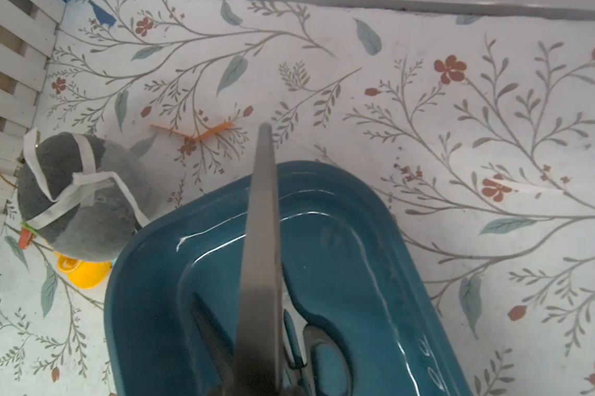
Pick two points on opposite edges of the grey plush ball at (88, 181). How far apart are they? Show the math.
Real size ≈ 7.8 cm
Edge pixels: (72, 258), (99, 137)
Size in the image = √((99 − 72)² + (258 − 137)²) = 124 px
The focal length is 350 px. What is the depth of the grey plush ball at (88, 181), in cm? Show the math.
Distance from the camera = focal length × real size / size in the image = 350 × 7.8 / 124 = 22.0 cm
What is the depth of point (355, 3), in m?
0.270
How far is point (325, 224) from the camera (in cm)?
23.9
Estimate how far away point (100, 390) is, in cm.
27.9
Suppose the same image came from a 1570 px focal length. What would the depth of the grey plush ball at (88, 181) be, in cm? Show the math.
Distance from the camera = focal length × real size / size in the image = 1570 × 7.8 / 124 = 98.8 cm
